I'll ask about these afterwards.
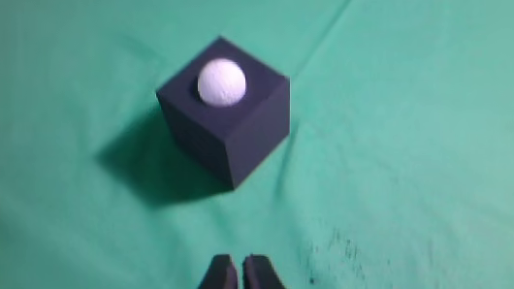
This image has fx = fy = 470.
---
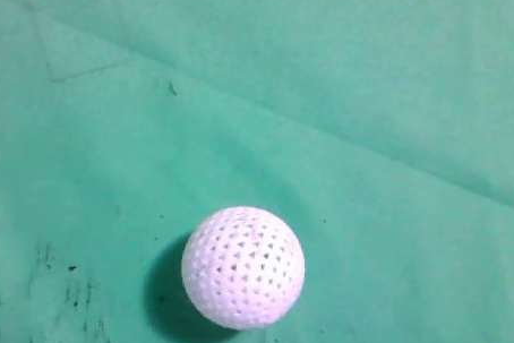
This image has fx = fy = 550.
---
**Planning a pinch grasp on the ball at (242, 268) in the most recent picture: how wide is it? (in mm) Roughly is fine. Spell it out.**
Forty millimetres

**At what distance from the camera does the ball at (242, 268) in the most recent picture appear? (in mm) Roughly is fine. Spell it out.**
One hundred seventy-one millimetres

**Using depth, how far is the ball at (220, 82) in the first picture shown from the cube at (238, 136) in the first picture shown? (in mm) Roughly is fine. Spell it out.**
Forty-five millimetres

